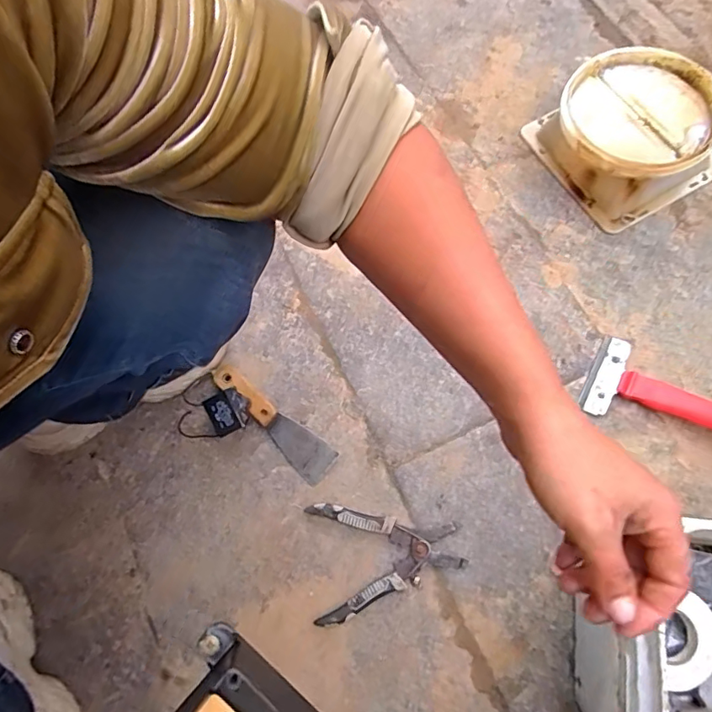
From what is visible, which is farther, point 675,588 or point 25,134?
point 675,588

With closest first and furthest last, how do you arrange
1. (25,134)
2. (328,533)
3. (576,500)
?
(25,134) < (576,500) < (328,533)

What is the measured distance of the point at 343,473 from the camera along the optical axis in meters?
0.58

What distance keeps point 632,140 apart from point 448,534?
523mm

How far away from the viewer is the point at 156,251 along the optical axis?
0.905ft

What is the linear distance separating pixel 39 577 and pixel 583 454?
600mm

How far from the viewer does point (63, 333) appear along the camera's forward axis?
218 millimetres

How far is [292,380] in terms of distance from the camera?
24.53 inches

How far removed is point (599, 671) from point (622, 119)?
613mm

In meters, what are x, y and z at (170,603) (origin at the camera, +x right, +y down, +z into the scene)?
(-0.201, 0.268, 0.549)

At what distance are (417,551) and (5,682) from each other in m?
0.40

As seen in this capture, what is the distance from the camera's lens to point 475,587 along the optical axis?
1.757 ft

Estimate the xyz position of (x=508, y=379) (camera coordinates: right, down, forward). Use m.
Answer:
(0.083, 0.013, 0.276)

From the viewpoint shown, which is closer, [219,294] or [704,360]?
[219,294]

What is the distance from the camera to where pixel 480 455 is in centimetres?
58.0

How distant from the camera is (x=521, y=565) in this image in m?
0.54

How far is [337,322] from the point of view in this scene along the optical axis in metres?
0.64

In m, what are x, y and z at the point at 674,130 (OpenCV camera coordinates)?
(0.400, -0.284, 0.637)

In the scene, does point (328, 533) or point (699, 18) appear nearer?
point (328, 533)

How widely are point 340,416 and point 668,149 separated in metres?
0.52

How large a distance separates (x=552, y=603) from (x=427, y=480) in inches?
6.93

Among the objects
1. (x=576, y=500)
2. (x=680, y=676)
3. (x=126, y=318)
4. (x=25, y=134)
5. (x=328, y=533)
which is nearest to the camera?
(x=25, y=134)

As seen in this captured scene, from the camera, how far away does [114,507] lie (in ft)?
1.93
